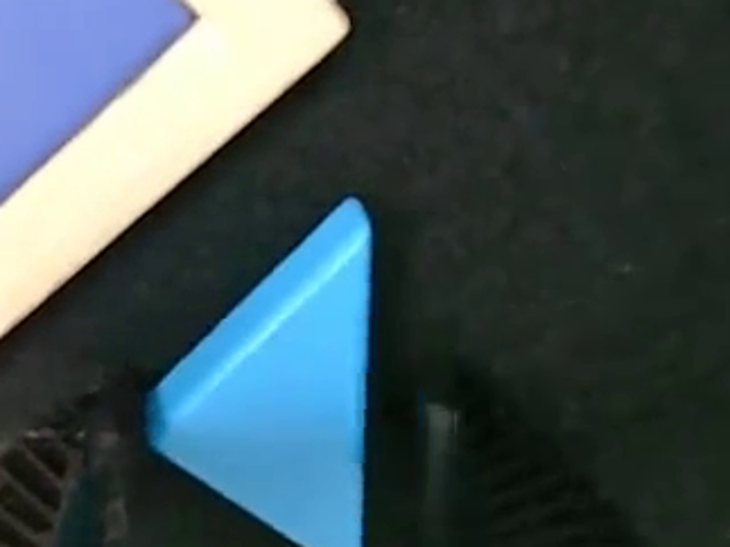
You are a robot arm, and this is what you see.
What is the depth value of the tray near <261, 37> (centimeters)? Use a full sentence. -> The camera sees the tray near <261, 37> at a depth of 9.3 cm.
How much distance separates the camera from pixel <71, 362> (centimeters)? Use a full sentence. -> The distance between the camera and pixel <71, 362> comes out to 11.6 cm.
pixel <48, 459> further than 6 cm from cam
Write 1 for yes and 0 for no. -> 1
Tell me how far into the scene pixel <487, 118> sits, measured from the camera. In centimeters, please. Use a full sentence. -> Relative to the camera, pixel <487, 118> sits at a depth of 10.8 cm.
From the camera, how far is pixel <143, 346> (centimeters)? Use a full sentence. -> Measured from the camera, pixel <143, 346> is 11.6 cm away.
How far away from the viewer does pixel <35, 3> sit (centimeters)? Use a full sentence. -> From the lens, pixel <35, 3> is about 8.9 cm away.
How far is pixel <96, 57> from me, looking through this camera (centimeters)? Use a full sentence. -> Seen from the camera, pixel <96, 57> lies at a depth of 9.2 cm.
